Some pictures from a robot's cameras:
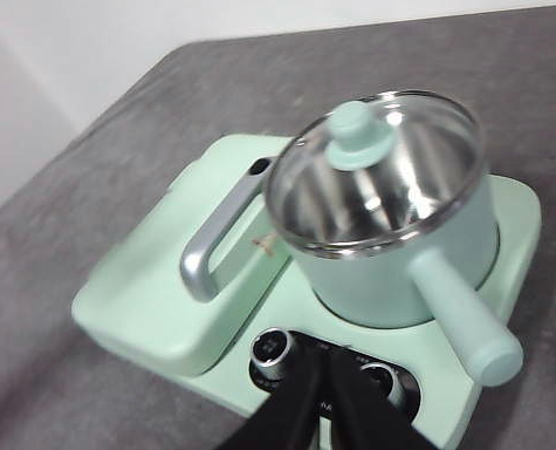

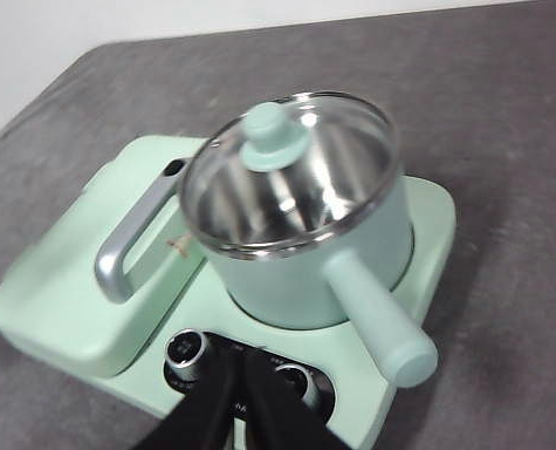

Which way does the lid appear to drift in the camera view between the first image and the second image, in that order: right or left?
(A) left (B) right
(A)

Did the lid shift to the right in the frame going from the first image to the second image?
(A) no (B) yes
(A)

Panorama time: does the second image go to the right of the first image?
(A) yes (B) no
(A)

